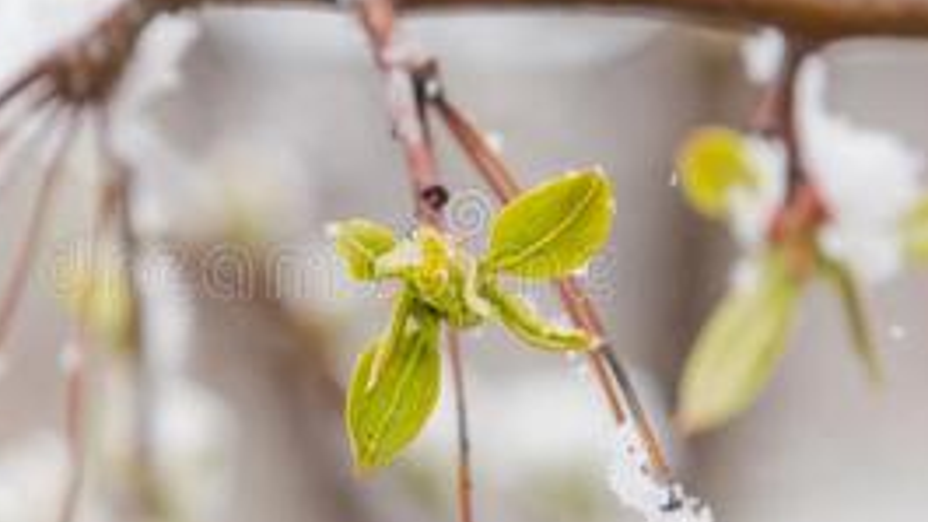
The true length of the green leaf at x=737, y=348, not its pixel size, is 2.7 centimetres.
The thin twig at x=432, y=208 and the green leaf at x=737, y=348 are 10.8 centimetres apart.
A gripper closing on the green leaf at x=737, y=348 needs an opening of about 1.2 centimetres.
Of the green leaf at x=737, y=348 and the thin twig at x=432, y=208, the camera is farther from the green leaf.
